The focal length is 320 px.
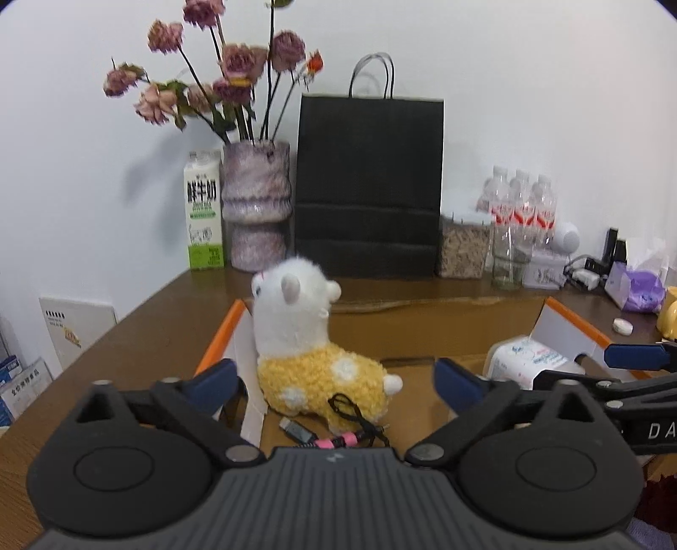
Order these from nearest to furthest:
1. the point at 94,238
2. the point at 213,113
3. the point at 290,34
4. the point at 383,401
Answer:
the point at 383,401, the point at 290,34, the point at 213,113, the point at 94,238

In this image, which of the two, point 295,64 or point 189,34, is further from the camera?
point 189,34

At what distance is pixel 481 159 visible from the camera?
1.942 ft

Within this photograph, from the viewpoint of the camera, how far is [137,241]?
27.08 inches

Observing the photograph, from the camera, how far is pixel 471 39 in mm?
494

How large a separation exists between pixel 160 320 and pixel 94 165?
0.59 metres

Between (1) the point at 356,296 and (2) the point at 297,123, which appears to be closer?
(1) the point at 356,296

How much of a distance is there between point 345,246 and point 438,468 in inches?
20.02

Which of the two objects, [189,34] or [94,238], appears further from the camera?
[94,238]

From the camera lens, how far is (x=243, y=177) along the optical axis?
511 mm

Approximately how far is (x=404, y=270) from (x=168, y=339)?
15.80 inches

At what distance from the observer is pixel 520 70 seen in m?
0.51

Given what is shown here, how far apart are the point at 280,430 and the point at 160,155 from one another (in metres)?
0.68

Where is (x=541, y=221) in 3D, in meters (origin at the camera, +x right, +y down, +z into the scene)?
(0.450, -0.134, 0.579)

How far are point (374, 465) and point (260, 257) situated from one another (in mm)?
546

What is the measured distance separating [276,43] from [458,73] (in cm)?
39.1

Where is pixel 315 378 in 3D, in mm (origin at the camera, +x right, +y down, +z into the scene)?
(-15, 66, 212)

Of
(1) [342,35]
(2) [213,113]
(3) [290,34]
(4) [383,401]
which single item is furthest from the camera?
(1) [342,35]

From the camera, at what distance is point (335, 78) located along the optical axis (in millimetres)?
550

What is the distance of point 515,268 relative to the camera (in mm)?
534

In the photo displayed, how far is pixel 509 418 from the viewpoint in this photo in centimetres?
8.0

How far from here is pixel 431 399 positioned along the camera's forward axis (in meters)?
0.26

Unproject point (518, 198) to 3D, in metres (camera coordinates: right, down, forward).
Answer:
(0.393, -0.182, 0.585)
